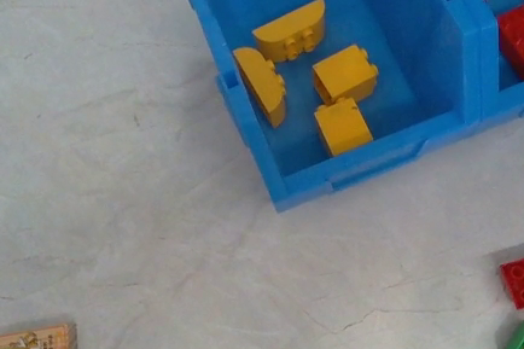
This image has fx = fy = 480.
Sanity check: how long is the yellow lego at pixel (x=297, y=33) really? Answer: 5.6 cm
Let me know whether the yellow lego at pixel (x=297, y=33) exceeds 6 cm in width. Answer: no
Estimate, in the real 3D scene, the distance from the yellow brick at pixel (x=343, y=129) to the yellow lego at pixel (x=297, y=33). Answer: 9.3 cm
